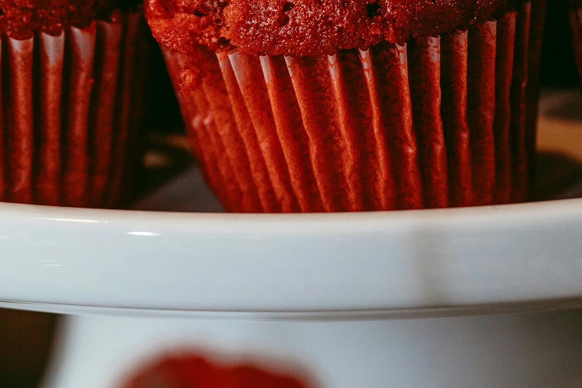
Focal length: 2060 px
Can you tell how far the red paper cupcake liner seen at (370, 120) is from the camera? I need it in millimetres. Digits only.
248
